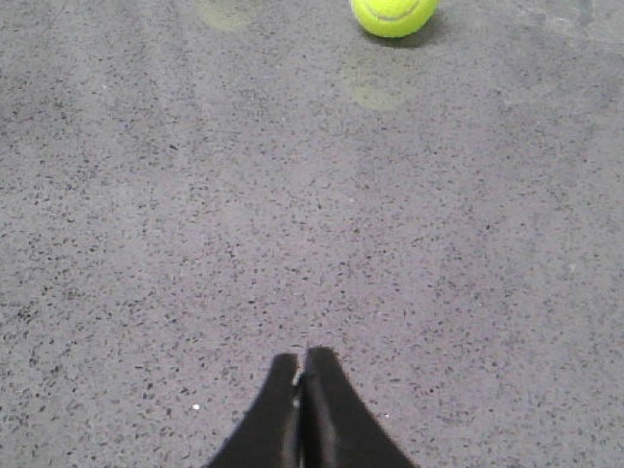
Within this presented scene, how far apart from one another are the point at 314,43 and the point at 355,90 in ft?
0.21

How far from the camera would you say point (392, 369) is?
0.879ft

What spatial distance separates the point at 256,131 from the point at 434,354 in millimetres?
182

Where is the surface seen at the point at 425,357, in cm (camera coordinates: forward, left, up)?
(27.3, -5.2, -5.7)

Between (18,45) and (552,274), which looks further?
(18,45)

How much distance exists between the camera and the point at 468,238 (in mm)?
326

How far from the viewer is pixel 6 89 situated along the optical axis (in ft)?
1.27

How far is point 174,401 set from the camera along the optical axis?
0.821 feet

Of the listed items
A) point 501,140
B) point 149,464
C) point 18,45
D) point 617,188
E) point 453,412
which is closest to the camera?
point 149,464

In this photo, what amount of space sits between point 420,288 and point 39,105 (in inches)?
10.45

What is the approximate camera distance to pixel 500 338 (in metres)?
0.28

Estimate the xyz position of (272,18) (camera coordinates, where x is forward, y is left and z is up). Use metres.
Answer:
(0.472, 0.032, 0.171)

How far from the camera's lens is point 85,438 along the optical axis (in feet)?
0.78

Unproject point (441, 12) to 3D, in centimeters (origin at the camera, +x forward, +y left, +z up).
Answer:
(50.0, -10.8, 18.5)

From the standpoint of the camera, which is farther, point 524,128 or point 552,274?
point 524,128

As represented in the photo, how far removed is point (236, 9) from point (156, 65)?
0.329 feet

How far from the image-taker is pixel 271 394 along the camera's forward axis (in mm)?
94

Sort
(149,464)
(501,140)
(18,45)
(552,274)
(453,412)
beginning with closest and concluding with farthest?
1. (149,464)
2. (453,412)
3. (552,274)
4. (501,140)
5. (18,45)

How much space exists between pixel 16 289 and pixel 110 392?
76mm

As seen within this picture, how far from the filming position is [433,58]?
450 millimetres

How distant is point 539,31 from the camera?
0.49 m

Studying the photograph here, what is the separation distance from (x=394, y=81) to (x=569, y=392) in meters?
0.24
